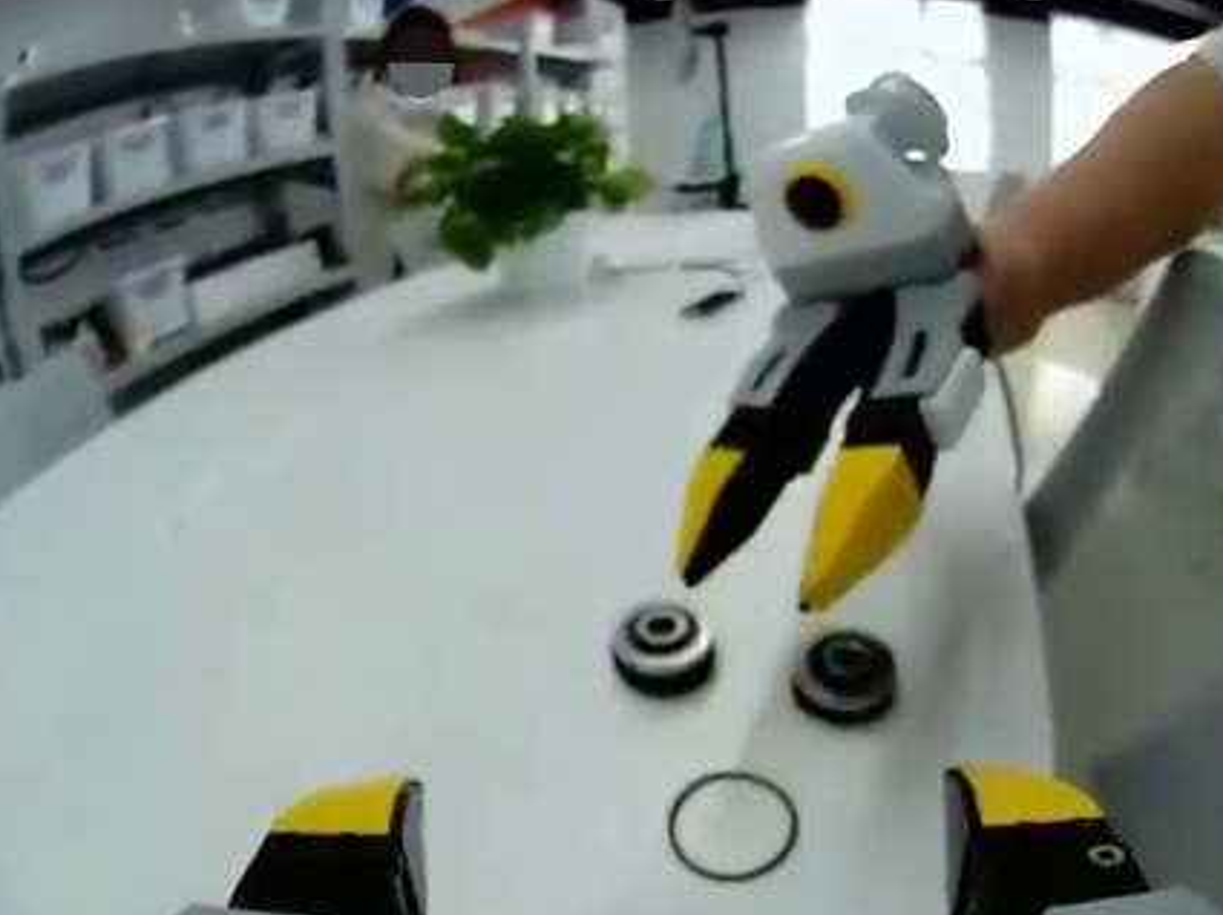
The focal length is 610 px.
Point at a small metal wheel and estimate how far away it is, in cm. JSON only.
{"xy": [657, 643], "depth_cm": 24.0}
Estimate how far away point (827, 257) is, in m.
0.213
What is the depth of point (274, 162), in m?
1.652
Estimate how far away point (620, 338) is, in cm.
65.8
